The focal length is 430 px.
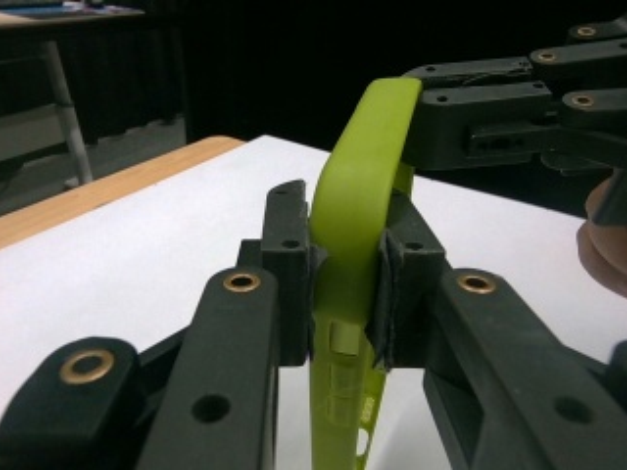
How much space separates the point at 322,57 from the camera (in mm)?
1244

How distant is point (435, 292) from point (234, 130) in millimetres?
1564

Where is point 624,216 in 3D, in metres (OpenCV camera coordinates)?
(0.103, -0.006, 0.143)

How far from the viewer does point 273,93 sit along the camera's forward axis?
1450 mm

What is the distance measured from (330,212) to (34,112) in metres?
1.88

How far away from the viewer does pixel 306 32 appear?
1.24m

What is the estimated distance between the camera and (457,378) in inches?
3.04

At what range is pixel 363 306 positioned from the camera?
9.5cm

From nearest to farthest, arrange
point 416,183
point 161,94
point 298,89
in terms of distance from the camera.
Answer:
point 416,183 < point 298,89 < point 161,94

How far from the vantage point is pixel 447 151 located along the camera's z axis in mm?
132

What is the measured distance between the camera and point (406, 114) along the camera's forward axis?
0.377 ft

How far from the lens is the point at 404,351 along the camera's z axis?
9.0cm

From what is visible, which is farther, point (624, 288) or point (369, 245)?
point (624, 288)

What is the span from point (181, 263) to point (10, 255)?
0.15m

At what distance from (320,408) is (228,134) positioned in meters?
1.54

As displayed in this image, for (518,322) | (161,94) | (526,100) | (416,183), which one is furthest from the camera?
(161,94)

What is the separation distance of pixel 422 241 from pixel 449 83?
0.08 meters

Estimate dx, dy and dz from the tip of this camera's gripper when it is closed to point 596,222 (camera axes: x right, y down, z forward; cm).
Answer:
(9.1, -0.7, 3.7)

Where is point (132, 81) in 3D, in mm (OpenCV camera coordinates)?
(-984, -835, 2272)

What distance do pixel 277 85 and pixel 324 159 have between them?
3.171 ft

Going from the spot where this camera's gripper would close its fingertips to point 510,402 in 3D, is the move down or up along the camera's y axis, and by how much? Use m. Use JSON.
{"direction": "down", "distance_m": 0.018}

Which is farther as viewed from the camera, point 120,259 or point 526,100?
point 120,259

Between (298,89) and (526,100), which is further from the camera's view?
(298,89)

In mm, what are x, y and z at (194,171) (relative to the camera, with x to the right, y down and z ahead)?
(-144, -77, 510)

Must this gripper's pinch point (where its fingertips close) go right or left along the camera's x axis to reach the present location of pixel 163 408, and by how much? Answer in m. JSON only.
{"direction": "left", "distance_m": 0.025}

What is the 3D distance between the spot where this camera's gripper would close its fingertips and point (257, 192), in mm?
366

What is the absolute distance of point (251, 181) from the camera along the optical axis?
492mm
